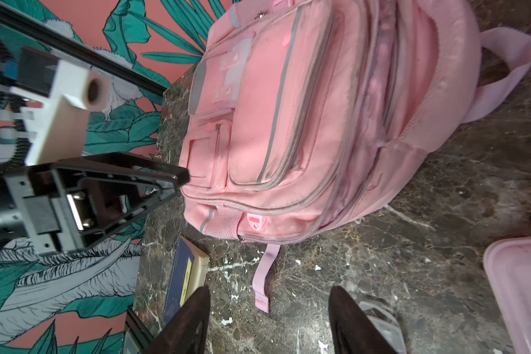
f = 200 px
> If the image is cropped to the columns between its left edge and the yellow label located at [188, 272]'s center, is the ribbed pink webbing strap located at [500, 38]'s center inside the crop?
no
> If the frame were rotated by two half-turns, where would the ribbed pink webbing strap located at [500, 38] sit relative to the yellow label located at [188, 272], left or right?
right
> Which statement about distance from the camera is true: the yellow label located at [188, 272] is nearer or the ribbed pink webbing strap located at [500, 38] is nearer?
the ribbed pink webbing strap is nearer
